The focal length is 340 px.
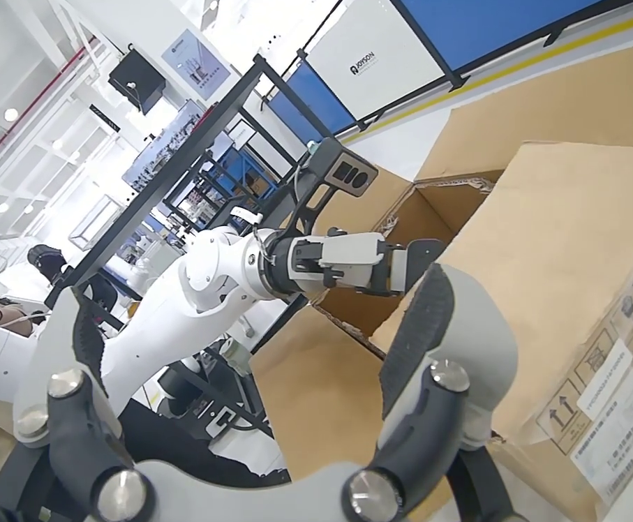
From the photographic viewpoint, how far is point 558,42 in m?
2.17

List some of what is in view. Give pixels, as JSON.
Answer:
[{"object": "box", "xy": [595, 248]}]

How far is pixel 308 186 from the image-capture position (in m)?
0.34

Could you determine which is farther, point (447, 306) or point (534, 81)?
point (534, 81)

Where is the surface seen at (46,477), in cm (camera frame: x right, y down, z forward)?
(-6.0, 4.9, 6.7)

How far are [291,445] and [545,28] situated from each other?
2936 mm

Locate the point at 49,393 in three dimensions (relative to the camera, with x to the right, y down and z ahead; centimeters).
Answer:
(-6.0, 3.1, 6.9)

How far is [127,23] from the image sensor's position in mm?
3154

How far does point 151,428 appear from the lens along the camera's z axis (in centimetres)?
86.6

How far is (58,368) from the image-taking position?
7.7cm

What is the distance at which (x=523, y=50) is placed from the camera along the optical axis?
8.018 feet

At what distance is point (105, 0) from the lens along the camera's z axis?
3.05 m

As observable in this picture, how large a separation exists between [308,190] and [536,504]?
1.121 feet

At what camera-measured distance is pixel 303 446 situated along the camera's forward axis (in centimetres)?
28.9

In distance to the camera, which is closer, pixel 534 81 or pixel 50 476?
pixel 50 476

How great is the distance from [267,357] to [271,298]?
0.12 m

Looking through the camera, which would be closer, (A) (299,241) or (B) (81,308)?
(B) (81,308)

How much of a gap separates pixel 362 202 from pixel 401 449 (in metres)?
0.48
